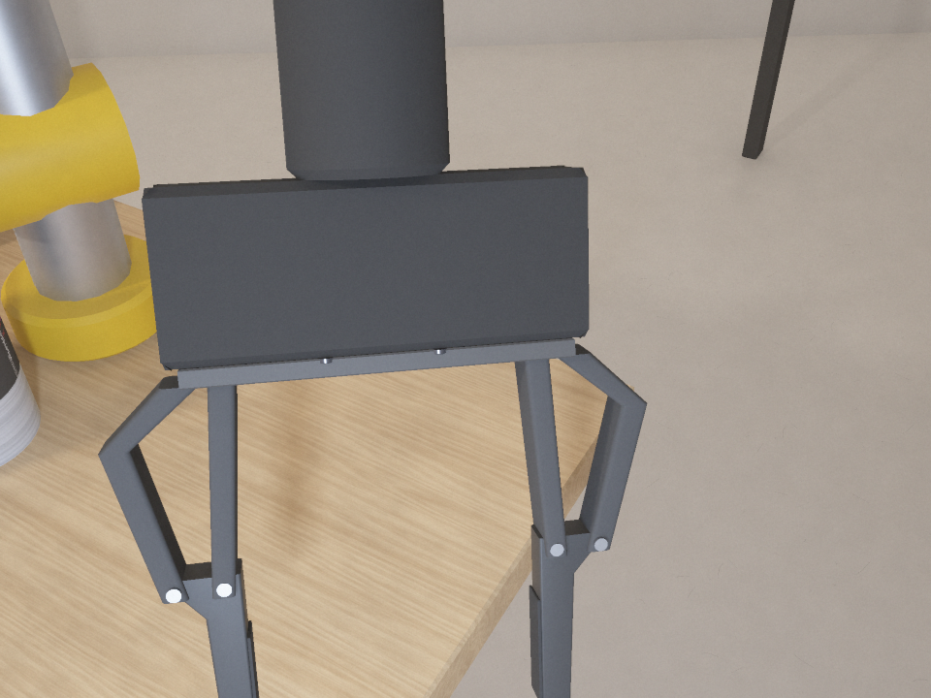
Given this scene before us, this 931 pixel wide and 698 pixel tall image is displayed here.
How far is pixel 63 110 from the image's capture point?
0.528 meters

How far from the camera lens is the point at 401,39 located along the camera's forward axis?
0.251 metres

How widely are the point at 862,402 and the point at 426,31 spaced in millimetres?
1681

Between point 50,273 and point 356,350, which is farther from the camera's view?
point 50,273

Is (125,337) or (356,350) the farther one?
(125,337)

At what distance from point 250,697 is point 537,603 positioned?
9.7 cm

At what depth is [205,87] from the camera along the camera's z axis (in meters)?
2.819

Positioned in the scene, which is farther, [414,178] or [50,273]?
[50,273]

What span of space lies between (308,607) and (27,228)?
288 millimetres

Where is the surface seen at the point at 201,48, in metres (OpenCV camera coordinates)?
(-0.841, -0.955, 2.996)

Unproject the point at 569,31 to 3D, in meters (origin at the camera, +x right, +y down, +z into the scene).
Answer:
(0.335, -1.020, 3.021)

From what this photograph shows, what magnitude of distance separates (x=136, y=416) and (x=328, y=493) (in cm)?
25.0

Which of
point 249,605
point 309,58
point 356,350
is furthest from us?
point 249,605

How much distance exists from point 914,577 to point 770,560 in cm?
21.5

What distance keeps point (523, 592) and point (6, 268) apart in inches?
38.01

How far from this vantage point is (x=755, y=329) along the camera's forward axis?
191.8cm

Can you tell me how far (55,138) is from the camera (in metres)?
0.525

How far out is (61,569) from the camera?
18.84 inches

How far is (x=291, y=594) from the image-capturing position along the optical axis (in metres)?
0.465

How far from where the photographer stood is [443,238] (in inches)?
10.81

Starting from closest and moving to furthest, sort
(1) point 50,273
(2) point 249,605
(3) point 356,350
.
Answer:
(3) point 356,350
(2) point 249,605
(1) point 50,273

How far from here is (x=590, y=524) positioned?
0.313 m

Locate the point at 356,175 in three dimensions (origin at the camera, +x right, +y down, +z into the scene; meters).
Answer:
(-0.030, -0.047, 0.257)
